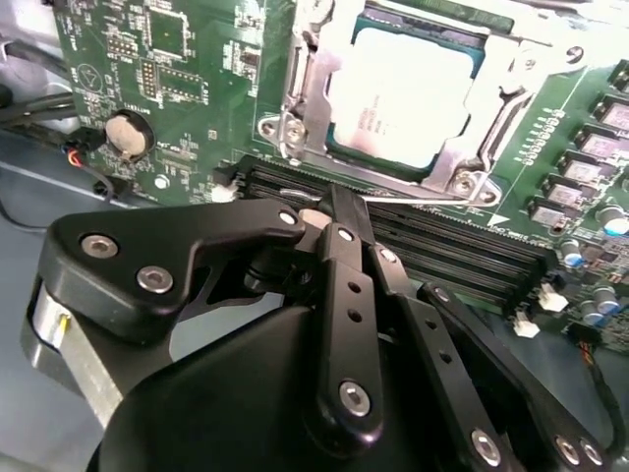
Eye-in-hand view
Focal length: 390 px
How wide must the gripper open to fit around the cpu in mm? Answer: About 48 millimeters, judging by the image.
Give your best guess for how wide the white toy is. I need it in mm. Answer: This photo doesn't show any white toy.
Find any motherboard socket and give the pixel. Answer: column 296, row 89
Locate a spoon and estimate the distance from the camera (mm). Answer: There isn't a spoon in this view.
